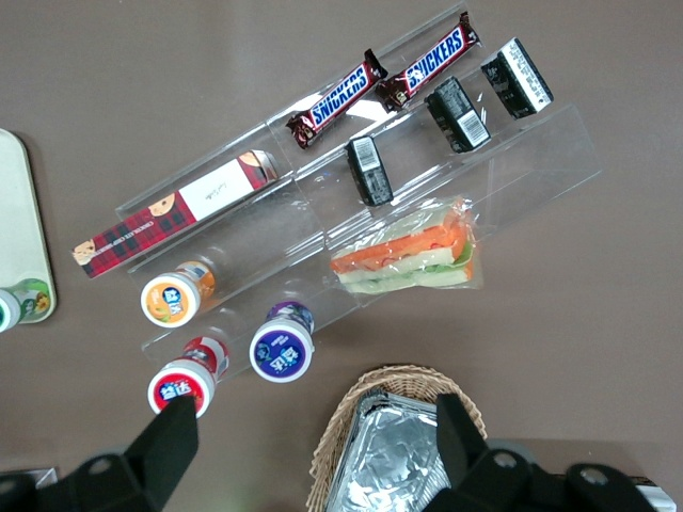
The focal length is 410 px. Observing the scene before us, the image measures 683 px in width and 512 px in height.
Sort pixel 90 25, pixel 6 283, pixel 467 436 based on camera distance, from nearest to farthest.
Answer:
pixel 467 436
pixel 90 25
pixel 6 283

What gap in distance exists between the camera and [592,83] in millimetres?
541

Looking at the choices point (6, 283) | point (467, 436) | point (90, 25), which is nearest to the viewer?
point (467, 436)

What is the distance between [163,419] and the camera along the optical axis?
121 millimetres

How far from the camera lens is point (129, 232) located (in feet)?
1.492

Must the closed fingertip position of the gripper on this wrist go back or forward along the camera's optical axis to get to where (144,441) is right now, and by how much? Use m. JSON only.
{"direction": "back", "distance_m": 0.045}

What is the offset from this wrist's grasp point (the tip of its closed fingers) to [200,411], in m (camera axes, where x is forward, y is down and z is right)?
(0.204, 0.082, -0.119)

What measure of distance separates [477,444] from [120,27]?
2.051 feet

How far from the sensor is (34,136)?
540mm

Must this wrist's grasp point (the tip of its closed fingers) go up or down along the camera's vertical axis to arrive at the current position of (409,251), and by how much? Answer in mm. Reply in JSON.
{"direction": "up", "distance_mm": 58}

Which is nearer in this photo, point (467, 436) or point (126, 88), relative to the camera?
point (467, 436)

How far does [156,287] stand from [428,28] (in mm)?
453

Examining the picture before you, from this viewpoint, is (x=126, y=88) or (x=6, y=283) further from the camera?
(x=6, y=283)

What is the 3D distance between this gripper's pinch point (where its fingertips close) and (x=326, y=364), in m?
0.464

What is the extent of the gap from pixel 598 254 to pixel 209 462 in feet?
2.158

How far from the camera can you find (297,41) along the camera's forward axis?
525 mm

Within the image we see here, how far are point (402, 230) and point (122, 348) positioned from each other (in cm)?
46.8

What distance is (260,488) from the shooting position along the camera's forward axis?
25.25 inches

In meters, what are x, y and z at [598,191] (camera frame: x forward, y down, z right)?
(0.567, -0.091, 0.350)

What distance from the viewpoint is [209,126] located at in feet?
1.778

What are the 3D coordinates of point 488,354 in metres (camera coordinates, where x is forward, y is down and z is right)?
(0.607, 0.145, 0.210)

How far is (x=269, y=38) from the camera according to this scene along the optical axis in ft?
1.719

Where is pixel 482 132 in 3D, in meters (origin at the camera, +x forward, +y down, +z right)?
(0.418, -0.127, 0.139)

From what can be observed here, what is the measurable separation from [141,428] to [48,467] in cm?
16.1

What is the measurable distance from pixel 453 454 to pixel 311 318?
0.318 meters

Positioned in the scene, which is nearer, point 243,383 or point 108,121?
point 108,121

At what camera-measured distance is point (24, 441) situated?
61.8 centimetres
